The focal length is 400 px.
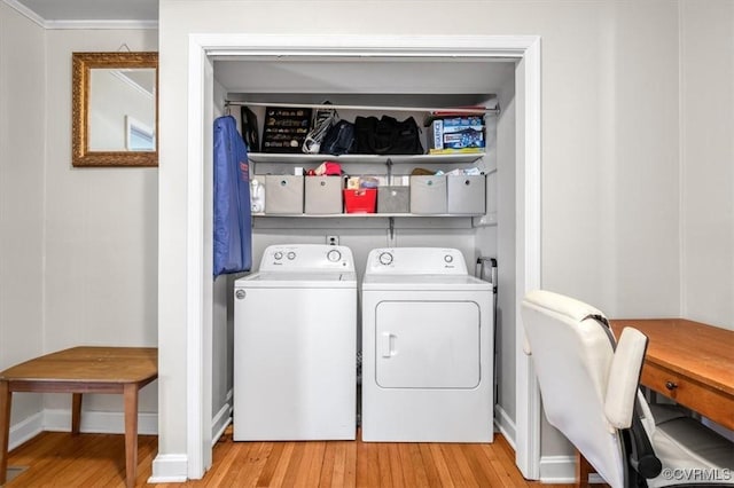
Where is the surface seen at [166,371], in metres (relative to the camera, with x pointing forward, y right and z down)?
(1.87, -0.94, 0.60)

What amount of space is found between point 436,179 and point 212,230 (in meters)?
1.41

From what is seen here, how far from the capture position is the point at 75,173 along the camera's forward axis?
2.38 metres

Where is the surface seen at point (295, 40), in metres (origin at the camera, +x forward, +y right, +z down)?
(1.84, -0.33, -0.94)

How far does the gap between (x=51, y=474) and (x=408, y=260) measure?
220 cm

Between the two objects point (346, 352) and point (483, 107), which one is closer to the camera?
point (346, 352)

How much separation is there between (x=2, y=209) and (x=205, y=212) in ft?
3.92

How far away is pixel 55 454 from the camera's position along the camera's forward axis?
2.10 metres

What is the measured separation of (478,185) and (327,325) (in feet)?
4.36

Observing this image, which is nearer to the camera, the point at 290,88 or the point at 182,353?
the point at 182,353

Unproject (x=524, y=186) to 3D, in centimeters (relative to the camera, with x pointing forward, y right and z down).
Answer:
(187, 74, -27)

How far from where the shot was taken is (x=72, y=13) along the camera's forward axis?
2.27 m

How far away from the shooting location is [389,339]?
2.19 m

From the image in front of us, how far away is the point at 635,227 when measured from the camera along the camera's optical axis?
73.5 inches

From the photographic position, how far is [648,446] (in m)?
1.09

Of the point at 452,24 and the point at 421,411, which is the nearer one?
the point at 452,24

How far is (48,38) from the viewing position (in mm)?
2354

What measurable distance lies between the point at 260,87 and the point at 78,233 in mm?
1396

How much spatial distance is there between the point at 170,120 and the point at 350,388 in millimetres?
1652

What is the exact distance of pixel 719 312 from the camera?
1.71 metres

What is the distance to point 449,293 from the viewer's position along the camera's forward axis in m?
2.18
